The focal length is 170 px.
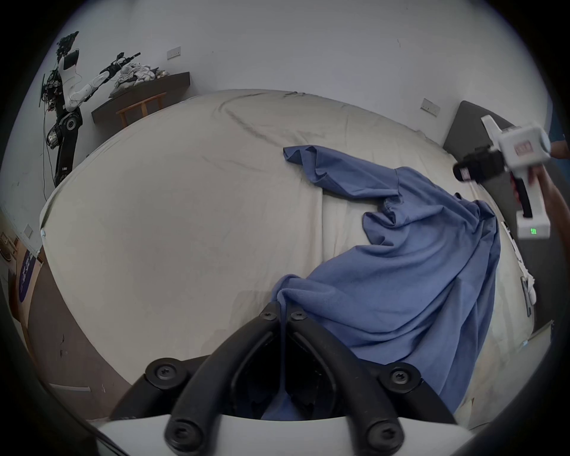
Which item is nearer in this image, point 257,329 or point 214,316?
point 257,329

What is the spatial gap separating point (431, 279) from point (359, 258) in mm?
103

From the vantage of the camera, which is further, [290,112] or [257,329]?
[290,112]

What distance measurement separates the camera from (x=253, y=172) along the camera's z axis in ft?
0.815

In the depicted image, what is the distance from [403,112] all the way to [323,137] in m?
1.148

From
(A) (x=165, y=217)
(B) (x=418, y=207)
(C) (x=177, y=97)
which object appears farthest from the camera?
(C) (x=177, y=97)

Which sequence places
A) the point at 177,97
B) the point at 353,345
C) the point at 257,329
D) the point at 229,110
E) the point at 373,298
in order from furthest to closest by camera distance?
the point at 177,97, the point at 229,110, the point at 373,298, the point at 353,345, the point at 257,329

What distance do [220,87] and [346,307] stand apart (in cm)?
162.6

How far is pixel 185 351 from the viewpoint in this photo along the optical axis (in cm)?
9.8

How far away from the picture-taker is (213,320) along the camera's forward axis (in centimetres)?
11.9

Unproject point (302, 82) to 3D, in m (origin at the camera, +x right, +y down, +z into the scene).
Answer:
(0.122, -1.056, 0.915)

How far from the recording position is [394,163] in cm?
34.7

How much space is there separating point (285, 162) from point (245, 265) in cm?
19.2

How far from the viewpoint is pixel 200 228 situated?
0.176m

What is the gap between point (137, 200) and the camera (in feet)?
0.642

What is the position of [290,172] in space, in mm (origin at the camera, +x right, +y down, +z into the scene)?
(8, -88, 255)

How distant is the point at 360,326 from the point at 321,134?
431 millimetres

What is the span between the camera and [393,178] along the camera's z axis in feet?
0.870

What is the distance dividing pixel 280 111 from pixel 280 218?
52.8 cm

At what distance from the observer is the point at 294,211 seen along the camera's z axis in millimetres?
203

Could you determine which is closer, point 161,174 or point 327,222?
point 327,222

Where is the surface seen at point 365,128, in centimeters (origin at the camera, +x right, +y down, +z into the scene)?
(30.4, -37.9, 52.1)

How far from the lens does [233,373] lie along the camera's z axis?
1.72 inches
